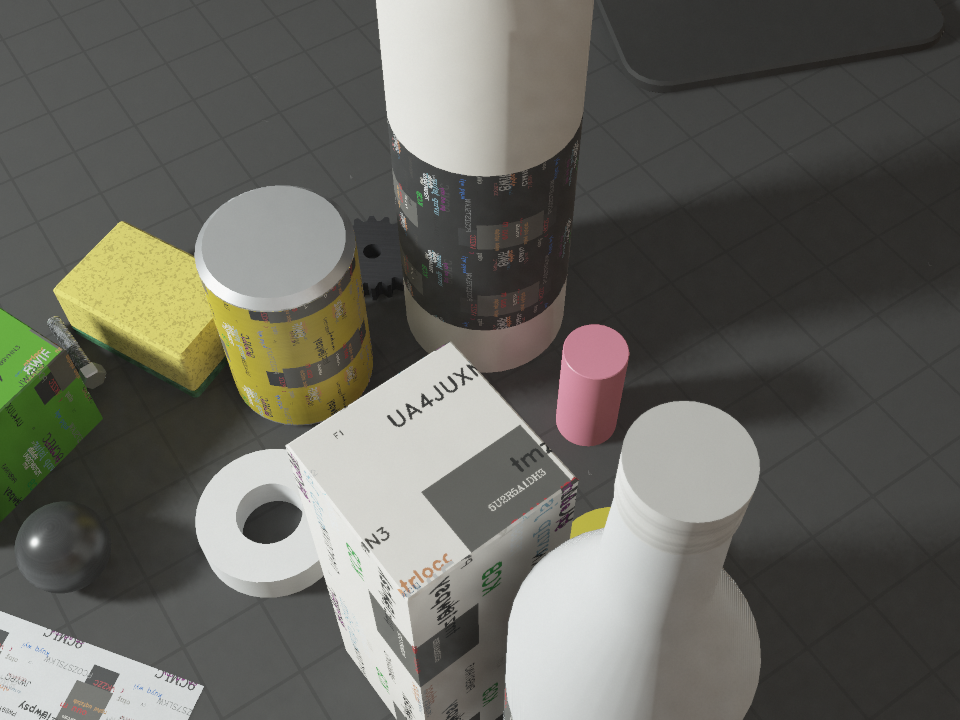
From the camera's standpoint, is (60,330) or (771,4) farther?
(771,4)

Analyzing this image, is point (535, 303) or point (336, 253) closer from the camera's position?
point (336, 253)

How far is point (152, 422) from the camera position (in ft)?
1.986

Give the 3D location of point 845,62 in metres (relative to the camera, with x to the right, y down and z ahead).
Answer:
(0.236, -0.192, 0.747)

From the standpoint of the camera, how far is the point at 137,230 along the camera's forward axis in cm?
62.5

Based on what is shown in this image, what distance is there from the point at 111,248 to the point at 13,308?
0.076 metres

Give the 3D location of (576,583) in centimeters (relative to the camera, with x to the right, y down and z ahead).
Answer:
(2.6, 6.1, 31.4)

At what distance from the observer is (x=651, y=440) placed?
0.834ft

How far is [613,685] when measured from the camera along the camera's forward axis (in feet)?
1.018

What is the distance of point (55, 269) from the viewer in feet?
2.168

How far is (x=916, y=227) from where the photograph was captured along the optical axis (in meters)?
0.676

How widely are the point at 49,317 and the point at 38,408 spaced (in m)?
0.103

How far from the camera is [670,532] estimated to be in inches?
9.82

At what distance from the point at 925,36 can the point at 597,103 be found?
22.1 cm

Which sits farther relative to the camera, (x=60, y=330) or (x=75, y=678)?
(x=60, y=330)

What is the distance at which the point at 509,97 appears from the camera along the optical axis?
45.5 centimetres

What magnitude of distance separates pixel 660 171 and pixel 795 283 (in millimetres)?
109
